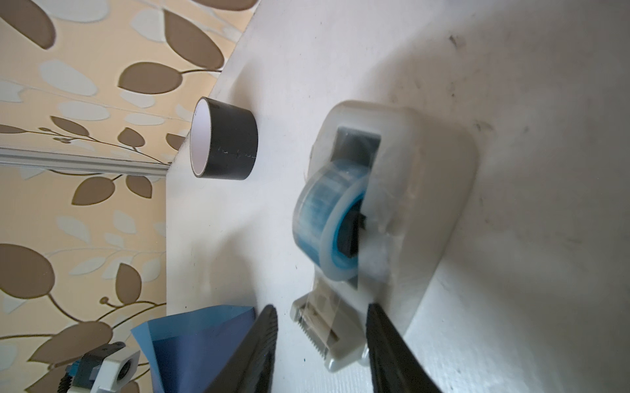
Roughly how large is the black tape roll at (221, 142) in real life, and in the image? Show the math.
Physical span ≈ 7.8 cm
Edge pixels: (219, 178), (226, 103)
Span in pixels = √((226 − 219)² + (178 − 103)²) = 75 px
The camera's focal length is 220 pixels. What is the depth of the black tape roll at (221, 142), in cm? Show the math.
Distance = focal length × physical span ÷ span in pixels = 220 × 7.8 ÷ 75 = 22.9 cm
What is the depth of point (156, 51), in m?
0.343
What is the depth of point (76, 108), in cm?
43.2
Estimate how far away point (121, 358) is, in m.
0.253
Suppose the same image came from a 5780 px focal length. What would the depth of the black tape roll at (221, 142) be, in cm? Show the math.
Distance = focal length × physical span ÷ span in pixels = 5780 × 7.8 ÷ 75 = 601.1 cm
